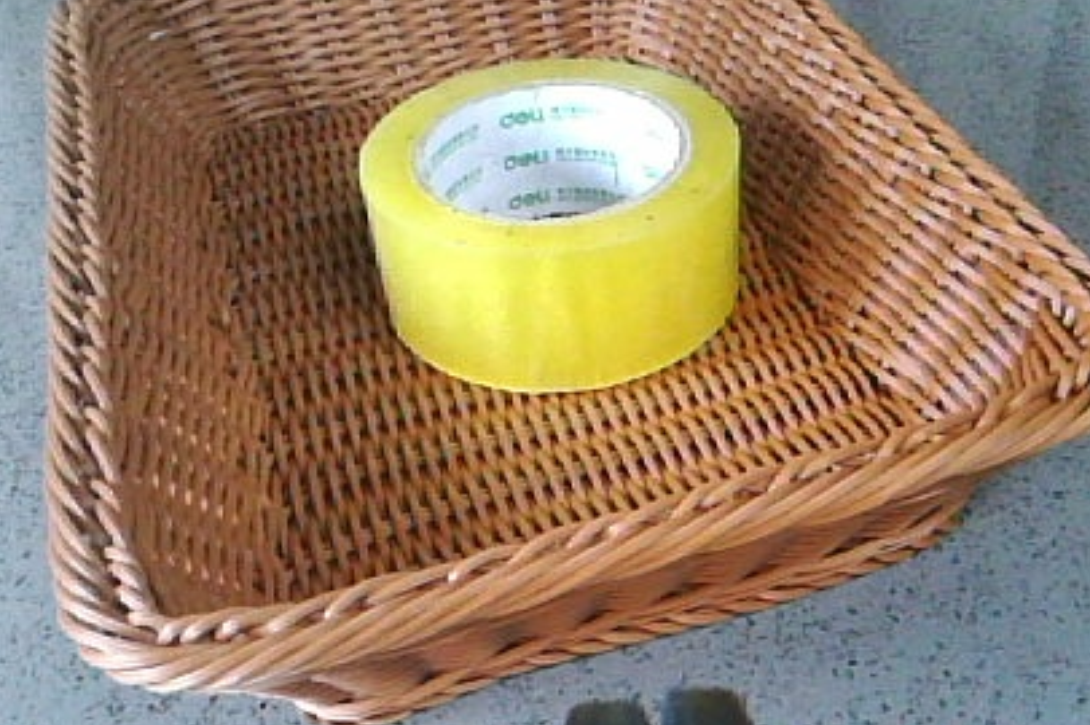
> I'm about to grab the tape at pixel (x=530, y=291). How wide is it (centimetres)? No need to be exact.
10 centimetres
